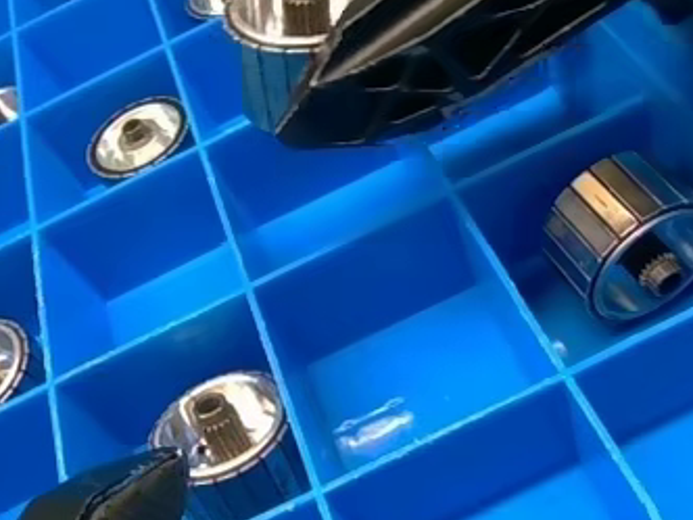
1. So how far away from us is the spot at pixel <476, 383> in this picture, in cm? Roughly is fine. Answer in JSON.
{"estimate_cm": 19}
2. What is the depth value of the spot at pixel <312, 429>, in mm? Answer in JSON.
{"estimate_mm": 171}
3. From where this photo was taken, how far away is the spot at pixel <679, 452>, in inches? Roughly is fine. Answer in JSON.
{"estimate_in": 6}
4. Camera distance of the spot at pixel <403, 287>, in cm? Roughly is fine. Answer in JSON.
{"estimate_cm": 20}
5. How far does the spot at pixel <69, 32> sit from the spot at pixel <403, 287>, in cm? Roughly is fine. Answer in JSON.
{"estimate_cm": 16}
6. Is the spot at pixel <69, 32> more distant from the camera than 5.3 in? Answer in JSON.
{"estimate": true}
